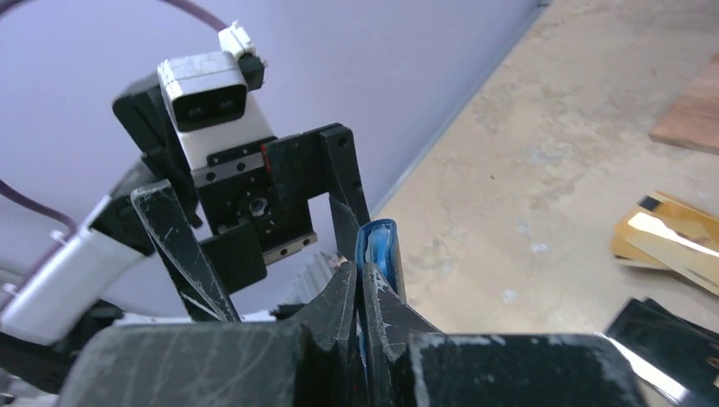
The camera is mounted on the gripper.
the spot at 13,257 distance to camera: 60.0 cm.
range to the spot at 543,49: 63.5 cm.
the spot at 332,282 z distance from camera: 11.5 cm.
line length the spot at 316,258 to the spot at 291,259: 5.5 cm.
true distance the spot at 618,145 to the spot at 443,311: 30.2 cm.
